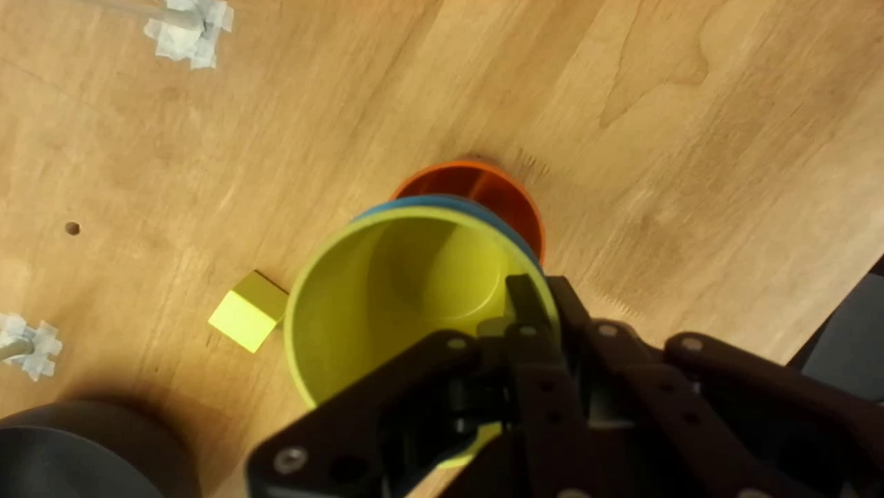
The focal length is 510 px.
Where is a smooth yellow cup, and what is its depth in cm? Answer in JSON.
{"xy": [400, 281], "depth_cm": 22.2}
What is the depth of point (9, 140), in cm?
31.4
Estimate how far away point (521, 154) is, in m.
0.301
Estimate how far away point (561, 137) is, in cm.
29.7
